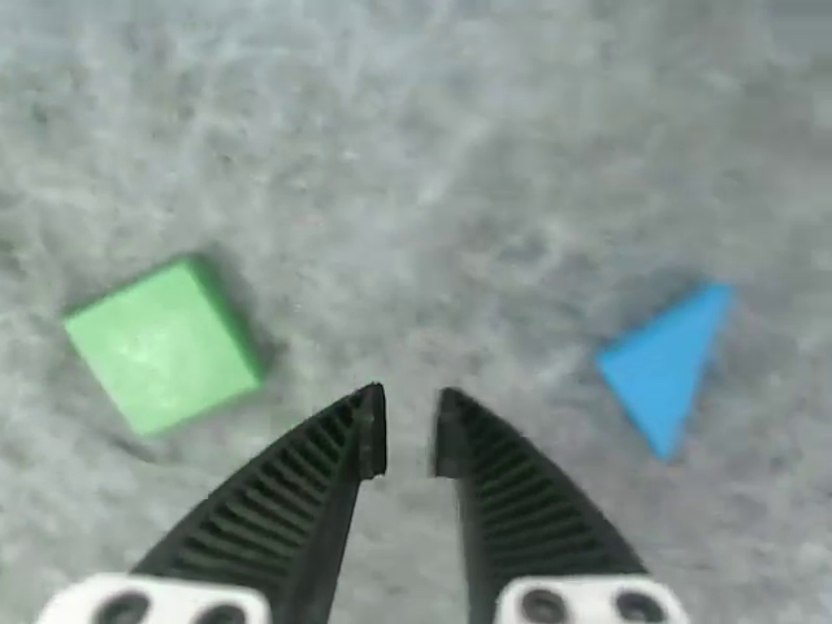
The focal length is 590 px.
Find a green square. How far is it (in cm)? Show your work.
Location: (163, 341)
Edge pixels: (100, 383), (236, 312)
Apparent size = √((236 - 100)² + (383 - 312)²) = 153 px
Physical size ≈ 3.8 cm
Distance from the camera = focal length · physical size / apparent size = 590 · 3.8 / 153 = 14.7 cm
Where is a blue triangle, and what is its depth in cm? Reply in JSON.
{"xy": [663, 365], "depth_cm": 14.7}
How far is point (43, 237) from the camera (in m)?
0.144
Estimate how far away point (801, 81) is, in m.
0.138
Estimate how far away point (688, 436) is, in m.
0.165
